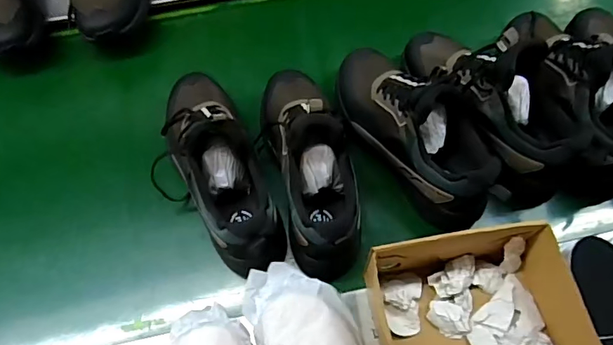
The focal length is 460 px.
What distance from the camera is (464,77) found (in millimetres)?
662

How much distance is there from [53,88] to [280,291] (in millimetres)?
536

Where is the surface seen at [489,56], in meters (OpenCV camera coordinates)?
(0.262, -0.164, 0.670)

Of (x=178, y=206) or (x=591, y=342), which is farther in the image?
(x=178, y=206)

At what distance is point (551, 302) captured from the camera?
545 millimetres

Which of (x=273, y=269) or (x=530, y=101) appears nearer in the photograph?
(x=273, y=269)

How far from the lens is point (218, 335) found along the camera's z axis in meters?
0.509

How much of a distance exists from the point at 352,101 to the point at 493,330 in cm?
37.3

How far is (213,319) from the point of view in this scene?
1.758ft

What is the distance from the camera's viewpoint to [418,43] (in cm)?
73.0

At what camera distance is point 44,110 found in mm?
762

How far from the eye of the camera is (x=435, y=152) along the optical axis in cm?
62.6

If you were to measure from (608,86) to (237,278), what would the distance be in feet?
1.878

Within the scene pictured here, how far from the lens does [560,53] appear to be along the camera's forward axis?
68.1cm

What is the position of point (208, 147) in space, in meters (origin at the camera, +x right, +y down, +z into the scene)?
(-0.121, -0.029, 0.569)

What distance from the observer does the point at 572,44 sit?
2.215ft

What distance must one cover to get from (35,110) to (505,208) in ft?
2.522

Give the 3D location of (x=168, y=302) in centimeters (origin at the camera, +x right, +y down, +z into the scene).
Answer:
(-18.9, 17.8, 61.8)

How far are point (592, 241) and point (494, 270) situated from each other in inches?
4.62

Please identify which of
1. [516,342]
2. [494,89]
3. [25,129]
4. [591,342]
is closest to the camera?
[591,342]

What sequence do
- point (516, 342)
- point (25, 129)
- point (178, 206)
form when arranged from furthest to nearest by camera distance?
point (25, 129), point (178, 206), point (516, 342)

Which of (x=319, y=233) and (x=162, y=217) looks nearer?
(x=319, y=233)

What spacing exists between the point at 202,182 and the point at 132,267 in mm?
169
